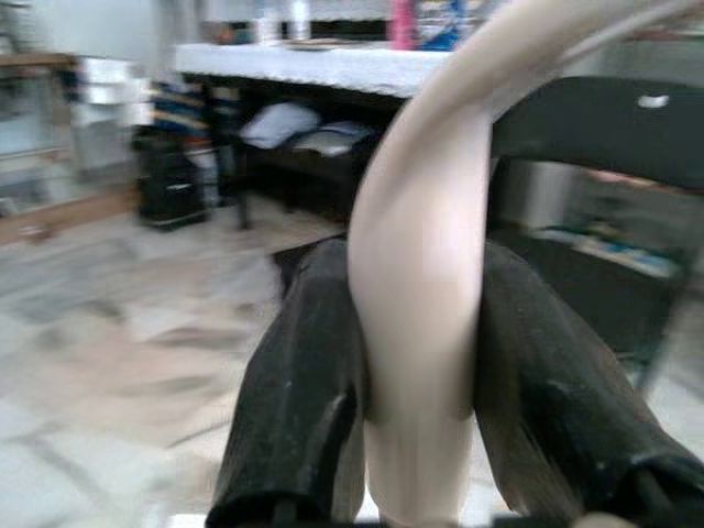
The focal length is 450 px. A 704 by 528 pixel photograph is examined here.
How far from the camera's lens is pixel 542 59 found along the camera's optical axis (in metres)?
0.074

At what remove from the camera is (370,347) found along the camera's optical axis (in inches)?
2.74

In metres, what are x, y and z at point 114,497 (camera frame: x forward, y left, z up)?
(0.845, 0.454, -0.463)

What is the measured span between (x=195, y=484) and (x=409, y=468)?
942 millimetres

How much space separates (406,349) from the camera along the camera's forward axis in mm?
68

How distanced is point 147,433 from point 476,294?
1.077 metres

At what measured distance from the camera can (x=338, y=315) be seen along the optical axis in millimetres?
67

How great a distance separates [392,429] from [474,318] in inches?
0.96

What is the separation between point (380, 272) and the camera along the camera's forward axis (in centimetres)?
6.5

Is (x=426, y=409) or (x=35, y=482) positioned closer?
(x=426, y=409)

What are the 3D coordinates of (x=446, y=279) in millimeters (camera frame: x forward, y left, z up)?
(64, -14, -3)

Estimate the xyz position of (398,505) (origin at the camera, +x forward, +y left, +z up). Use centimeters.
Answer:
(8.7, -0.9, -4.9)

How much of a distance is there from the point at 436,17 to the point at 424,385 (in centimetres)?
129.3

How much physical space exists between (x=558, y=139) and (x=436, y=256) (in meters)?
0.963

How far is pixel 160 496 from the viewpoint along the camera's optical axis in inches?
33.30

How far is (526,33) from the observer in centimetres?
7.1

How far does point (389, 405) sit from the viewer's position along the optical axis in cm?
7.4

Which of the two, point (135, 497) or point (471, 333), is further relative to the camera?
point (135, 497)

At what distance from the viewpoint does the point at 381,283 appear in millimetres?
65

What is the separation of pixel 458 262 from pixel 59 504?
3.495 feet

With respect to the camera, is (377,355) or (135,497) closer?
(377,355)
